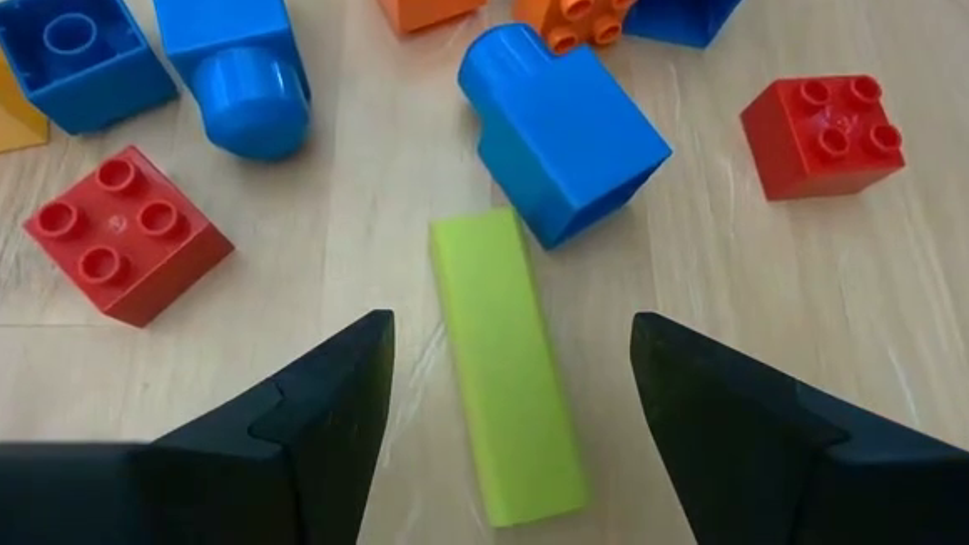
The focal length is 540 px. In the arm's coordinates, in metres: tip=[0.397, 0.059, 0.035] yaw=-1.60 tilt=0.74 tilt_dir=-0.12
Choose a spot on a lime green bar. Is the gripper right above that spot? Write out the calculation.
Lime green bar: at (508, 360)
Going straight down, the gripper lands at: (499, 365)
Error right in the picture ≈ 0.003 m
Error up in the picture ≈ 0.001 m
Picture right, in the arm's axes = (cos(yaw), sin(yaw)) = (cos(-1.60), sin(-1.60)) = (-0.029, -1.000)
Picture up, in the arm's axes = (-sin(yaw), cos(yaw)) = (1.000, -0.029)
Move = error right · picture right + error up · picture up = 0.003 · (-0.029, -1.000) + 0.001 · (1.000, -0.029) = (0.001, -0.003) m
Goal = tip + move = (0.397, 0.059) + (0.001, -0.003) = (0.398, 0.056) m
Length of the move = √(0.001² + (-0.003)²) = 0.003 m
Lined up (within 0.02 m)? 0.003 < 0.02, so yes
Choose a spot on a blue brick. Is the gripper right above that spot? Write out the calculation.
Blue brick: at (570, 127)
Going straight down, the gripper lands at: (499, 365)
Error right in the picture ≈ 0.016 m
Error up in the picture ≈ 0.056 m
Picture right, in the arm's axes = (cos(yaw), sin(yaw)) = (cos(-1.60), sin(-1.60)) = (-0.029, -1.000)
Picture up, in the arm's axes = (-sin(yaw), cos(yaw)) = (1.000, -0.029)
Move = error right · picture right + error up · picture up = 0.016 · (-0.029, -1.000) + 0.056 · (1.000, -0.029) = (0.056, -0.018) m
Goal = tip + move = (0.397, 0.059) + (0.056, -0.018) = (0.453, 0.041) m
Length of the move = √(0.056² + (-0.018)²) = 0.059 m
Lined up (within 0.02 m)? 0.059 ≥ 0.02, so no
